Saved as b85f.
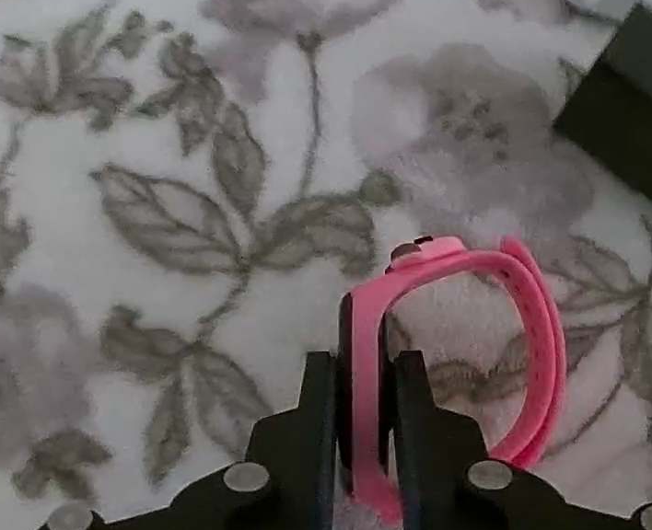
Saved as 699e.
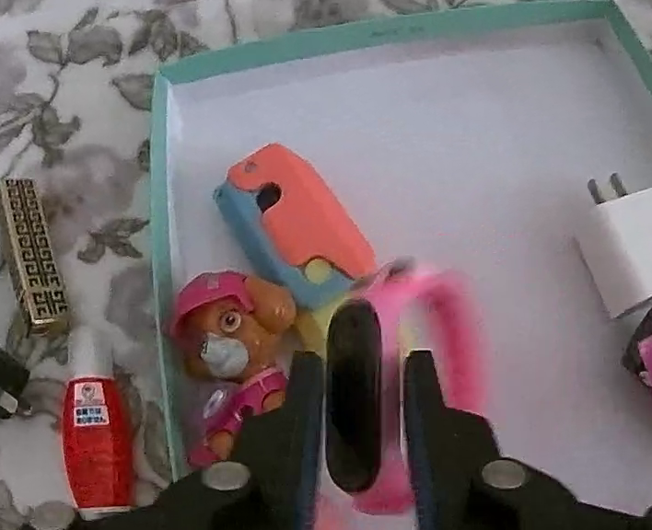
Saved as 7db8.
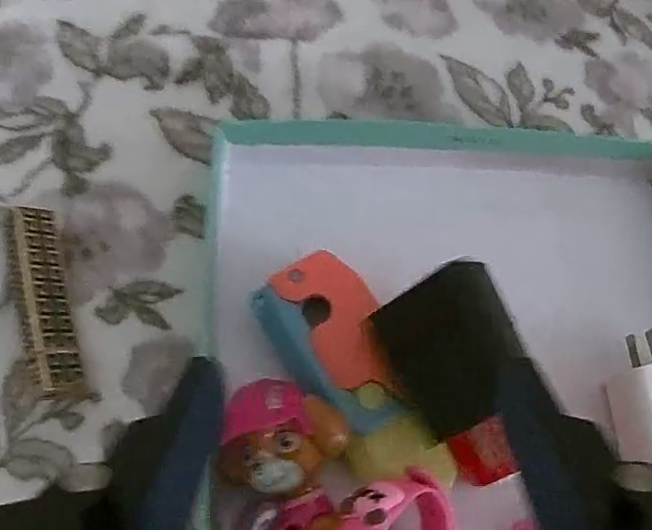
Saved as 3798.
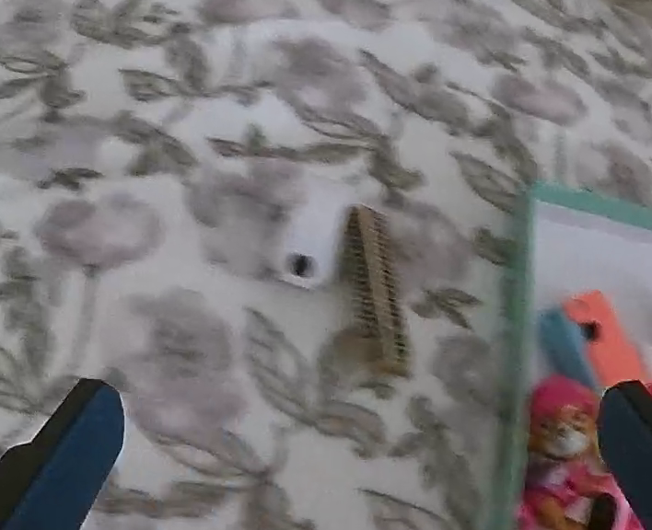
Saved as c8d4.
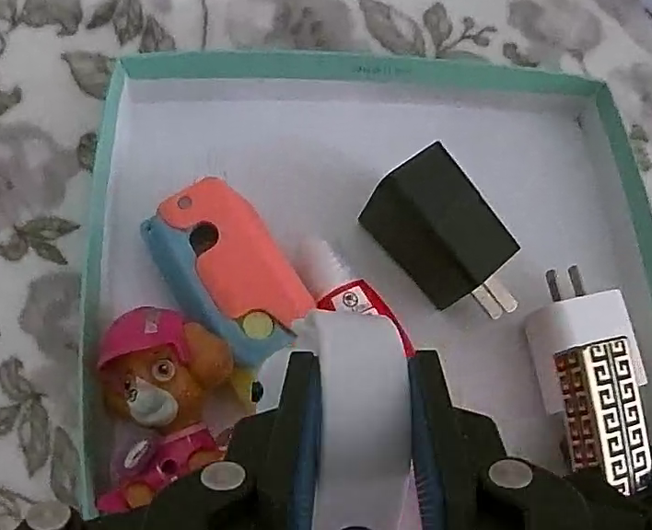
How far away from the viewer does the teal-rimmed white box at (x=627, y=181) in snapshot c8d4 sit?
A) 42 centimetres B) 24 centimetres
B) 24 centimetres
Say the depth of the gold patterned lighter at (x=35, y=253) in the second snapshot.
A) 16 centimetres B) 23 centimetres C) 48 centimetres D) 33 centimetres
B) 23 centimetres
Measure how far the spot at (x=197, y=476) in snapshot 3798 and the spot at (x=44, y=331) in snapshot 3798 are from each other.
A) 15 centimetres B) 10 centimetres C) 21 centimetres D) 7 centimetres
B) 10 centimetres
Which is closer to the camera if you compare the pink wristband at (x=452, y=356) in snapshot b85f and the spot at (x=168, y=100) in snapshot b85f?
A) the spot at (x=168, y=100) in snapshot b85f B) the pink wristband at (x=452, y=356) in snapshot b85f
B) the pink wristband at (x=452, y=356) in snapshot b85f
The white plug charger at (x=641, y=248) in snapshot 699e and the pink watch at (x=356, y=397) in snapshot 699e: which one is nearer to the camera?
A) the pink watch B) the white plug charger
A) the pink watch
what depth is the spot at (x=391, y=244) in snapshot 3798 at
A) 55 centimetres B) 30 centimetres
B) 30 centimetres
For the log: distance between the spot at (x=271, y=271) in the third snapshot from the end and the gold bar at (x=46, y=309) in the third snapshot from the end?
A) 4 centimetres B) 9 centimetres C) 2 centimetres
B) 9 centimetres
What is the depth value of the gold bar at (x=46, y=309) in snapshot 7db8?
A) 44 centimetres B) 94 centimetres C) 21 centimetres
C) 21 centimetres
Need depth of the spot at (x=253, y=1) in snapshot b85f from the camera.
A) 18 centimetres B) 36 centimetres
A) 18 centimetres
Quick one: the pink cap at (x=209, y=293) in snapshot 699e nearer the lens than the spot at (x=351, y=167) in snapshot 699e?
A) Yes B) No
A) Yes
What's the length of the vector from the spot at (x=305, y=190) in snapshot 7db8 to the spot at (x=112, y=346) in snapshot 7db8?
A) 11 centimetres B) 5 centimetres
A) 11 centimetres
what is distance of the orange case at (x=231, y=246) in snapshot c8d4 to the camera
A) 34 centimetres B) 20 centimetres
B) 20 centimetres
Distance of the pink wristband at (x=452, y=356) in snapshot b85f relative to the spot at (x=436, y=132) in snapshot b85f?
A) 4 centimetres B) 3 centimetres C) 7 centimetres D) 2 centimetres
C) 7 centimetres
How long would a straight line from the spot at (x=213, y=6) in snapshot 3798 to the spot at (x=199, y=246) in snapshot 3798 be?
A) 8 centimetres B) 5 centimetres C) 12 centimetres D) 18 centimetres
D) 18 centimetres
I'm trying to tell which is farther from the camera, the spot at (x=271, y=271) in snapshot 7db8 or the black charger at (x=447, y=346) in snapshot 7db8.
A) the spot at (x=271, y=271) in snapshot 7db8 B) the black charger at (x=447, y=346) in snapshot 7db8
A) the spot at (x=271, y=271) in snapshot 7db8
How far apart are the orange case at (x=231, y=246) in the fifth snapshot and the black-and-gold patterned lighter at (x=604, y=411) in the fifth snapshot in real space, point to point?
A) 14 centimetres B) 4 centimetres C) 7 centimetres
A) 14 centimetres
